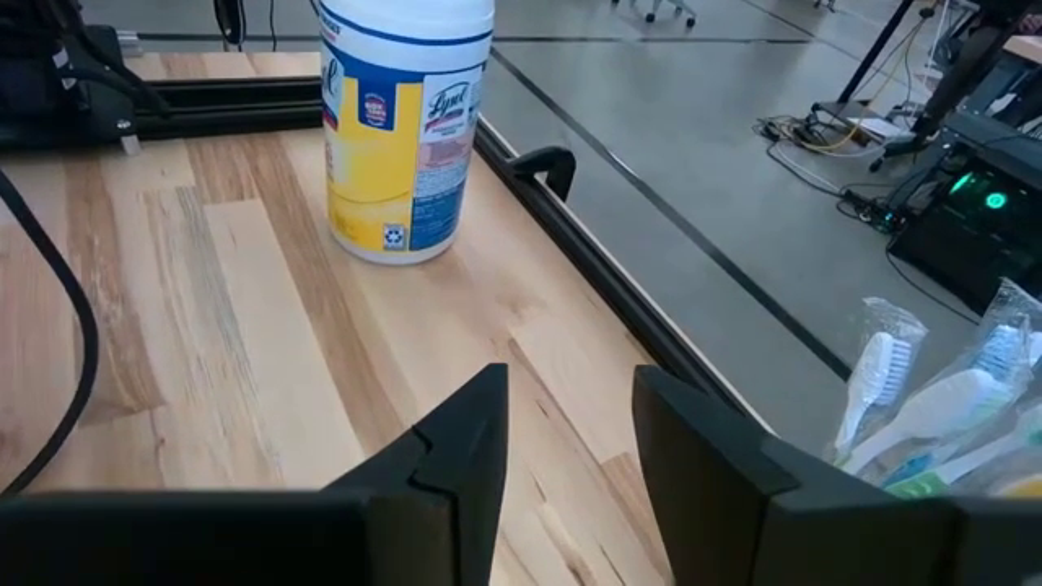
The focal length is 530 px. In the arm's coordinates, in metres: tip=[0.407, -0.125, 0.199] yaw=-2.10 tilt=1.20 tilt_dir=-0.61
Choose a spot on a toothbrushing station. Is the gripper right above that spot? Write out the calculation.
Toothbrushing station: at (954, 414)
Where the gripper would land: below the image
Gap right in the image ≈ 0.155 m
Gap up in the image ≈ 0.041 m
Image right, in the arm's axes = (cos(yaw), sin(yaw)) = (cos(-2.10), sin(-2.10)) = (-0.505, -0.863)
Image up, in the arm's axes = (-sin(yaw), cos(yaw)) = (0.863, -0.505)
Move = gap right × image right + gap up × image up = 0.155 × (-0.505, -0.863) + 0.041 × (0.863, -0.505) = (-0.043, -0.154) m
New position = tip + move = (0.407, -0.125) + (-0.043, -0.154) = (0.364, -0.279) m
Distance to move = √((-0.043)² + (-0.154)²) = 0.160 m
Lined up (within 0.02 m)? 0.160 ≥ 0.02, so no
